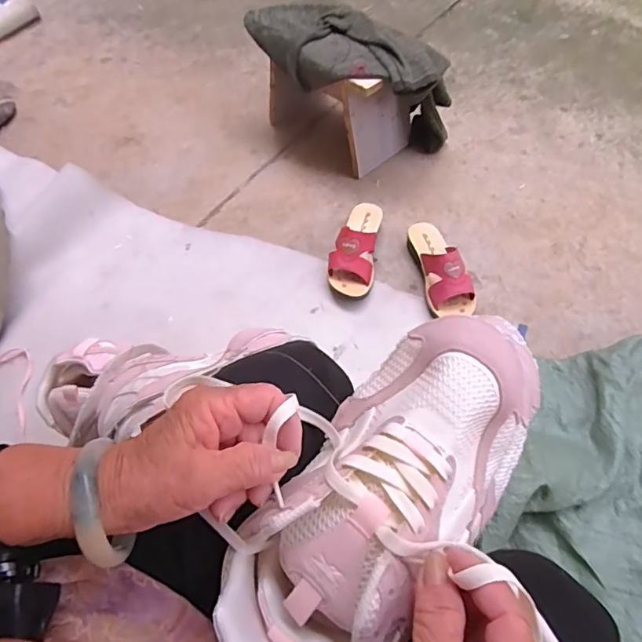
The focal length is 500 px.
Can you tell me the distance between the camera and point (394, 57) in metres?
0.909

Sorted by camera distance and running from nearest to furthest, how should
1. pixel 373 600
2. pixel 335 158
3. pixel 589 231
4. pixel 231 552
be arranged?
pixel 373 600
pixel 231 552
pixel 589 231
pixel 335 158

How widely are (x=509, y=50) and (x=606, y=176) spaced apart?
51.4 centimetres

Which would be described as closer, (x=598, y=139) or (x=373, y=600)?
(x=373, y=600)

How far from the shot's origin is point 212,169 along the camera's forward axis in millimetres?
1122

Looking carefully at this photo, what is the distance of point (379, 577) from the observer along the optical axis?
251 mm

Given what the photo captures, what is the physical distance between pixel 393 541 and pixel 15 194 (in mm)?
1188

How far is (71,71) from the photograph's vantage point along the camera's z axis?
4.437 feet

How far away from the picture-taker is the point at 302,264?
953 mm

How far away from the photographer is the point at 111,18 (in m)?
1.497

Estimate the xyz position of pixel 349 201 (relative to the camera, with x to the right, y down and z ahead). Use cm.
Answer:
(6.2, -25.9, 107.2)

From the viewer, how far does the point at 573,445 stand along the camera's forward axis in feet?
2.403

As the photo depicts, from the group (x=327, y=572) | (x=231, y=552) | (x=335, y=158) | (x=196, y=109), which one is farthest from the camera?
(x=196, y=109)

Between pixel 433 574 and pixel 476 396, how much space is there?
99mm

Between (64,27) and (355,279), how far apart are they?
1284 millimetres

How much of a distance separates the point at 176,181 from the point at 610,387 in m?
0.948

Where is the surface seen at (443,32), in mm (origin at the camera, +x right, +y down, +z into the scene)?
(347, -821, 1410)

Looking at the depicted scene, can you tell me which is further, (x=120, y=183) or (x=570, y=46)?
(x=570, y=46)

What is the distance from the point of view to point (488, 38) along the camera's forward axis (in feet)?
4.515

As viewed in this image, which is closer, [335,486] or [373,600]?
[373,600]

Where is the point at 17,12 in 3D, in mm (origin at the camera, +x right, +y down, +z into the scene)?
(-880, -896, 1438)

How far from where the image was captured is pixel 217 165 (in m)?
1.126

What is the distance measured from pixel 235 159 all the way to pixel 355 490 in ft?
3.245
